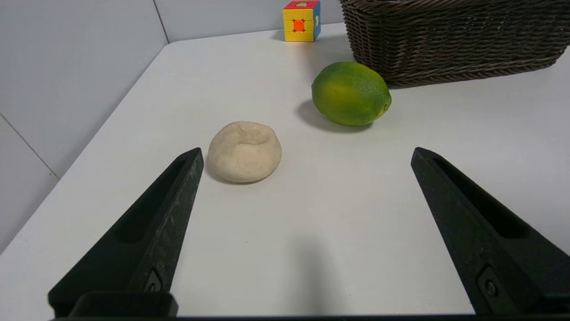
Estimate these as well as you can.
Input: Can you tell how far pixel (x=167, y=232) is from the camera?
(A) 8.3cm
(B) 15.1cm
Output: A
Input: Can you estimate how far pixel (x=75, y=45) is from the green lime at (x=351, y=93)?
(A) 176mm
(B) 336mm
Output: B
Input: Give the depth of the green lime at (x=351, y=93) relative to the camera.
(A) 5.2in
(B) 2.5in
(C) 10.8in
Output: C
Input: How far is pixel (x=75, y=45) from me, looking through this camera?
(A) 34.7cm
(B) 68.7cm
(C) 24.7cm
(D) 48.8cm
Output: A
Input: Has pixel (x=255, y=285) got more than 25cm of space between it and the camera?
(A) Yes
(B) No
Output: B
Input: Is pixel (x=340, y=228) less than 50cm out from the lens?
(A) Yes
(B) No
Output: A
